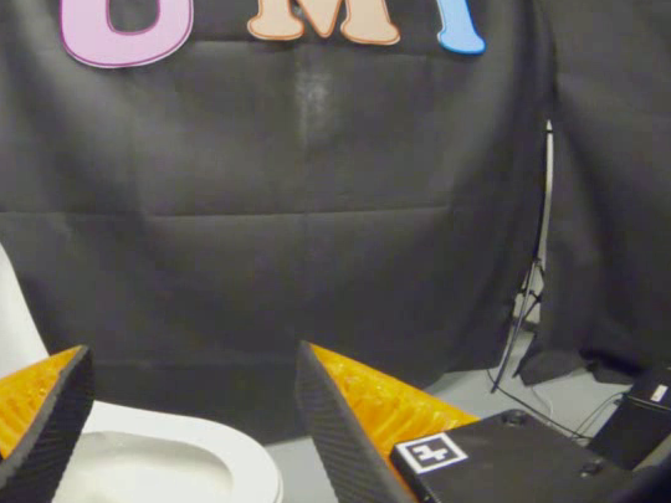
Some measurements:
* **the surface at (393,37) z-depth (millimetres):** 742
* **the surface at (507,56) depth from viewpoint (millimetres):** 852
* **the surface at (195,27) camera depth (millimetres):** 616
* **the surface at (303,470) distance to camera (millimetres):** 829
